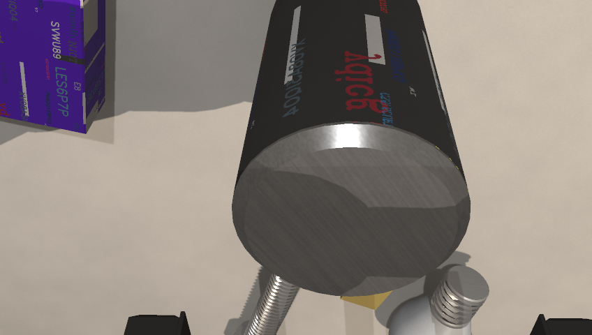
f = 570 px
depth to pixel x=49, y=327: 411 mm.
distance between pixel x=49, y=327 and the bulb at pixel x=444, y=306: 282 mm.
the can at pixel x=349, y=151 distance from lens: 137 mm.
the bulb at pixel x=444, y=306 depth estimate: 316 mm.
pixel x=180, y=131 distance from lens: 290 mm.
